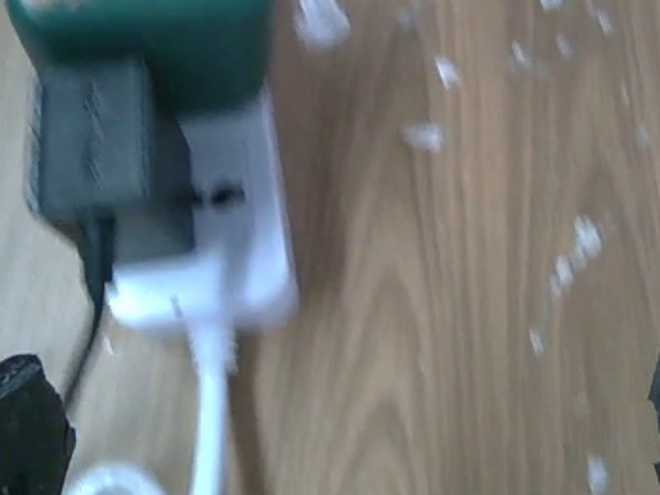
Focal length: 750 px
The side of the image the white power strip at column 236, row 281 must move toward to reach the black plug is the left.
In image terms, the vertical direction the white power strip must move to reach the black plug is up.
